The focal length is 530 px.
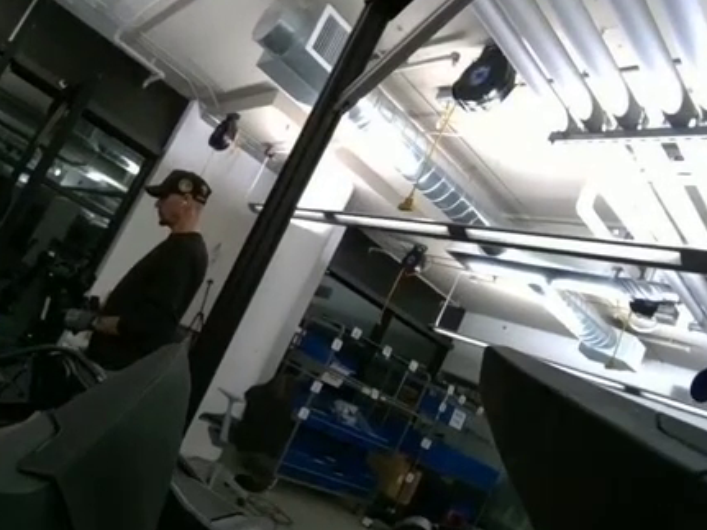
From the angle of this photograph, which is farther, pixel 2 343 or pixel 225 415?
pixel 225 415

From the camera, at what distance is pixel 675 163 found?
7.499 feet

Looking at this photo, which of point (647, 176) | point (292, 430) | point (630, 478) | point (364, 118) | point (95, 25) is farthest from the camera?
point (292, 430)

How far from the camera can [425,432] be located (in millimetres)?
5266

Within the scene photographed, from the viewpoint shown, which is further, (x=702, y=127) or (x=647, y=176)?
(x=647, y=176)

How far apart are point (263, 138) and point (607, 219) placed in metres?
2.917

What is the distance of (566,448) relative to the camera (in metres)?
0.082

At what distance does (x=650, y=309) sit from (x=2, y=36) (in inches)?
203.41

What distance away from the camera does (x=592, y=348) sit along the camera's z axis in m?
4.904

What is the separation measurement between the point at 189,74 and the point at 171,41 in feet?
1.267

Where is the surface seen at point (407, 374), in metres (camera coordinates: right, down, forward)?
(0.524, 1.095, 5.357)

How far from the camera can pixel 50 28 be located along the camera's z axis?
4127 millimetres

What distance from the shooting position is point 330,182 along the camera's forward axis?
4535 millimetres

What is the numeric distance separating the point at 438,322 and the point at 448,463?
1.382 meters

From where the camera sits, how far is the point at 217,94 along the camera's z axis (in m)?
4.522

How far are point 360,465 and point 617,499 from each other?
5.370m

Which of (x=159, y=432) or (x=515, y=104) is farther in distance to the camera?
(x=515, y=104)

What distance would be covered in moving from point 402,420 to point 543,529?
541.2 cm

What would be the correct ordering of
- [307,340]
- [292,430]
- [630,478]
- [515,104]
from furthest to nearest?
[307,340], [292,430], [515,104], [630,478]

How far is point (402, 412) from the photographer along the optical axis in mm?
5271

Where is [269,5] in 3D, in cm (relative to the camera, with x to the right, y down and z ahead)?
(-50.5, -155.0, 317.0)

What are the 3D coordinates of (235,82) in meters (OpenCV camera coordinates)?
(-0.954, -1.464, 4.226)

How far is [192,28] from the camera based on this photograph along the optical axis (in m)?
3.781
